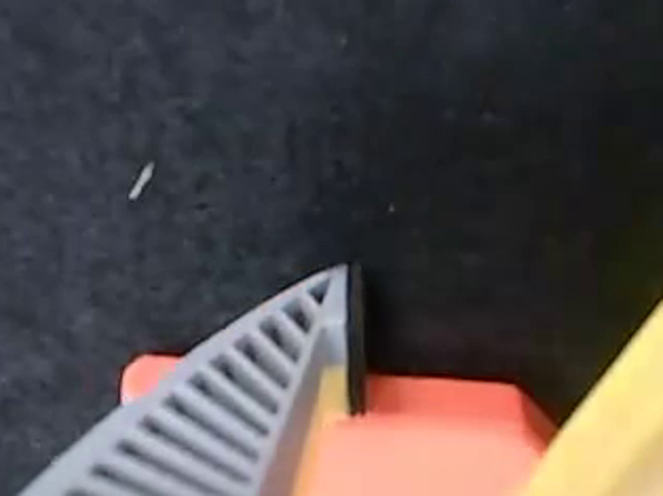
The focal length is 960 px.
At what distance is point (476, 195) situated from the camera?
10.7cm

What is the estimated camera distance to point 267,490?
3.79 inches

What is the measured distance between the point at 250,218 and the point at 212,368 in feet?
0.056

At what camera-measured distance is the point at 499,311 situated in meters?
0.117

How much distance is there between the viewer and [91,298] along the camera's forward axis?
118 millimetres

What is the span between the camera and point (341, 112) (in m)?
0.102

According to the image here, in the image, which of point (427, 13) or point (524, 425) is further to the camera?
point (524, 425)

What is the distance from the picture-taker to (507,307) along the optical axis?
0.382 feet

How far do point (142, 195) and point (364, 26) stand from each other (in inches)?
1.30

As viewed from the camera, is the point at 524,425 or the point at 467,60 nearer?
the point at 467,60

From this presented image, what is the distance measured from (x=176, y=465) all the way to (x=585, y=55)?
0.057 meters

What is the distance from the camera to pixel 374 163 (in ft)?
0.347

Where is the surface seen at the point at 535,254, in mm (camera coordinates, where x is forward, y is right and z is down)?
(111, 24, 1)

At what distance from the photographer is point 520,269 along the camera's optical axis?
0.370 feet

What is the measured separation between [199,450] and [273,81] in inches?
1.48

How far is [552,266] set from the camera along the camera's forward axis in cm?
11.2

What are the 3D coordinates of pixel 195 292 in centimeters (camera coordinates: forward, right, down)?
(11.7, -1.6, 0.5)

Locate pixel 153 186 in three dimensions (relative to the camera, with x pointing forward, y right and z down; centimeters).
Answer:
(10.9, -2.0, -0.7)

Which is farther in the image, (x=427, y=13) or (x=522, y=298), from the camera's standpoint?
(x=522, y=298)
